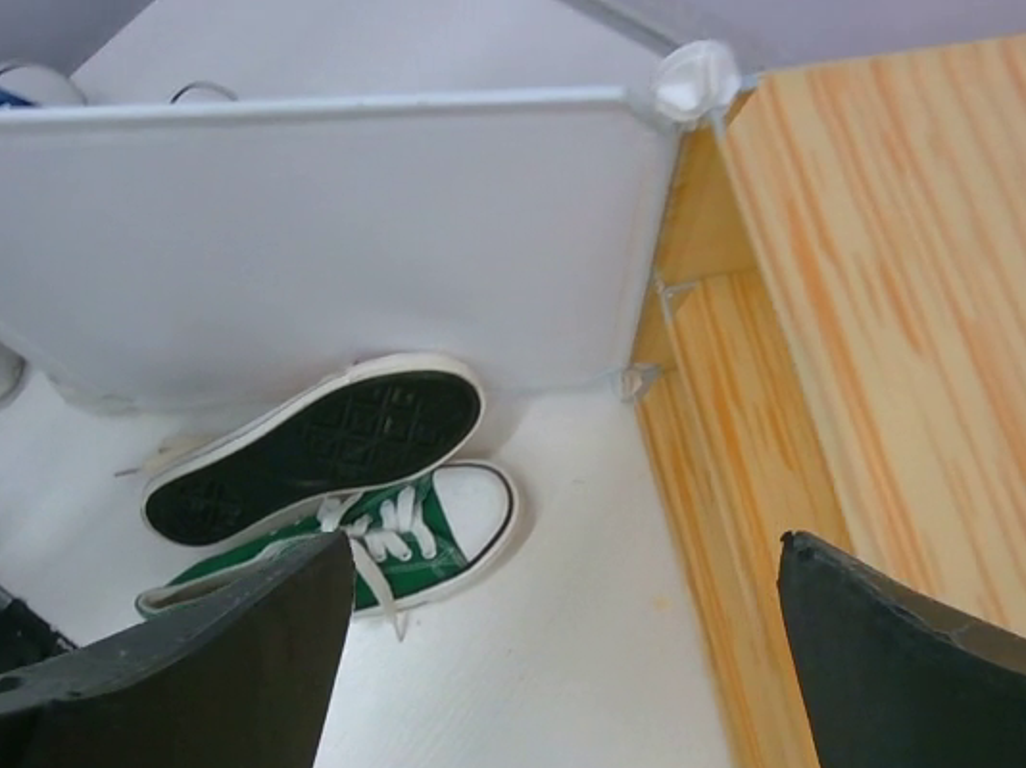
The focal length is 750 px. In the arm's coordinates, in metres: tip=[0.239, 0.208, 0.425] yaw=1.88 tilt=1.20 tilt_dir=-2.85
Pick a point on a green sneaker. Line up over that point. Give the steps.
Green sneaker: pixel (425, 536)
Going straight down, the gripper lands at: (553, 657)
Error right in the picture ~ -0.089 m
Error up in the picture ~ 0.079 m
Picture right, in the arm's axes = (cos(yaw), sin(yaw)) = (cos(1.88), sin(1.88)) = (-0.304, 0.953)
Picture up, in the arm's axes = (-sin(yaw), cos(yaw)) = (-0.953, -0.304)
Move = error right * picture right + error up * picture up = -0.089 * (-0.304, 0.953) + 0.079 * (-0.953, -0.304) = (-0.048, -0.109) m
Goal = tip + move = (0.239, 0.208) + (-0.048, -0.109) = (0.191, 0.099) m
Distance to move = sqrt((-0.048)**2 + (-0.109)**2) = 0.119 m
Already lined up (within 0.02 m)? 0.119 >= 0.02, so no
